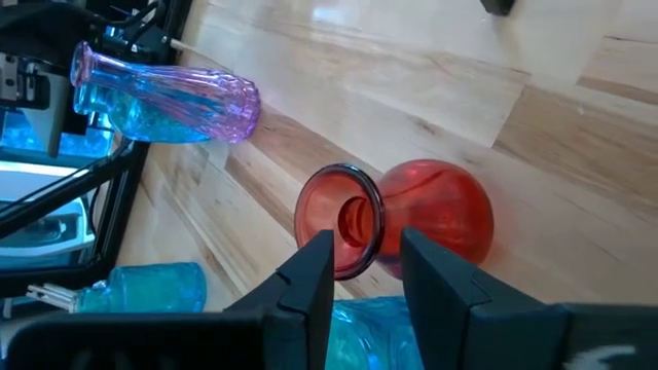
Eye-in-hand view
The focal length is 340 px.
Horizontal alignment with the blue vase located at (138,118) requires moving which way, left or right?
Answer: left
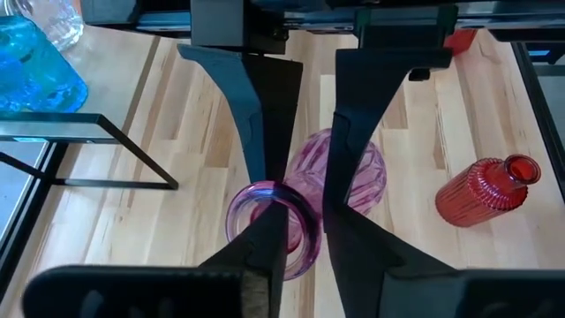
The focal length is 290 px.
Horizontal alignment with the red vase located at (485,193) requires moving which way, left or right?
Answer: right
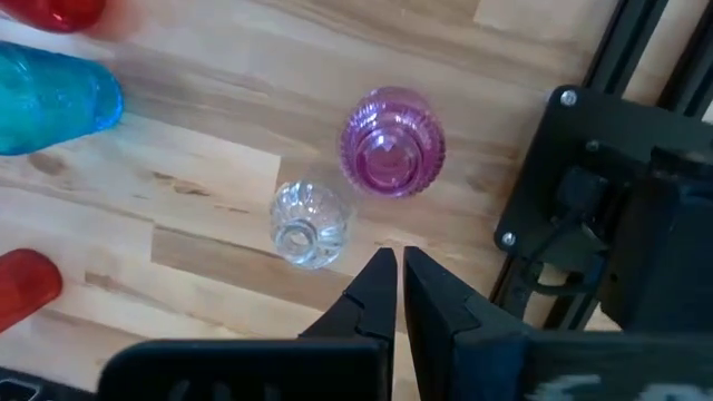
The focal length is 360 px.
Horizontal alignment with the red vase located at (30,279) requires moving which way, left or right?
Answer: left
